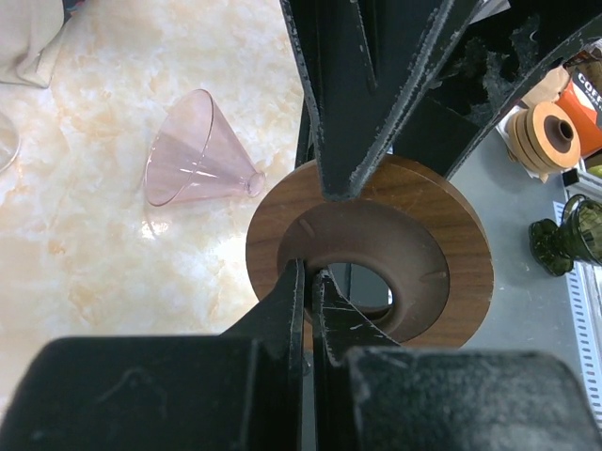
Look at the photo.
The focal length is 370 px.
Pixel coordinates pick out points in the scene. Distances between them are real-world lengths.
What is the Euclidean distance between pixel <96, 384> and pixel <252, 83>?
The distance is about 0.473 metres.
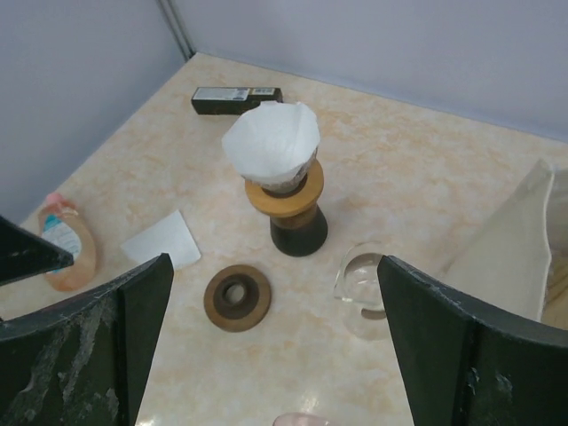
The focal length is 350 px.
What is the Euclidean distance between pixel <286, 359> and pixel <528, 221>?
The distance is about 0.329 metres.
